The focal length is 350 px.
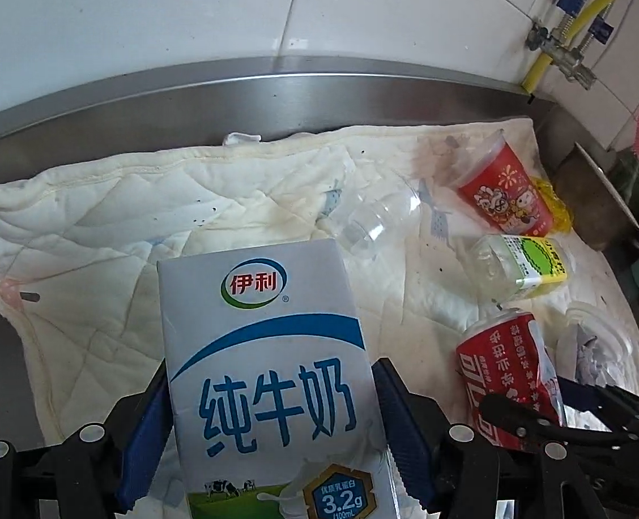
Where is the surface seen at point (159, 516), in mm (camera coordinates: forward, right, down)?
(126, -76, 130)

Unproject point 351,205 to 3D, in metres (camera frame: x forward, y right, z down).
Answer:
(0.297, 0.028, -0.046)

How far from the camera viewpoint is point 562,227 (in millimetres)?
376

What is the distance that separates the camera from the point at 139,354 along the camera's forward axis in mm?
170

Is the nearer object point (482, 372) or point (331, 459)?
point (331, 459)

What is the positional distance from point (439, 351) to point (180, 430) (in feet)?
0.674

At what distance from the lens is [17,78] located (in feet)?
0.334

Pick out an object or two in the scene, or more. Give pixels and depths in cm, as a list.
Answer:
- steel backsplash [105,107]: 13.1 cm
- quilted cloth [161,214]: 17.8 cm

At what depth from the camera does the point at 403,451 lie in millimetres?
85

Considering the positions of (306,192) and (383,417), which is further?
(306,192)

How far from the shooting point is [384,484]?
90 mm

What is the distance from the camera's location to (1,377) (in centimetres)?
13.9

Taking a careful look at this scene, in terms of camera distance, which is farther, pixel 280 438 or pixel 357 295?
pixel 357 295

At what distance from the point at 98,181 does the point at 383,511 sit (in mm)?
177

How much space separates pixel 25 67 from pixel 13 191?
2.49 inches

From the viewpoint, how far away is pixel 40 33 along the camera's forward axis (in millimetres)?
94

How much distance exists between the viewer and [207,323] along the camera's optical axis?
0.335 feet

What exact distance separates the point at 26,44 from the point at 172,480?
22.6cm
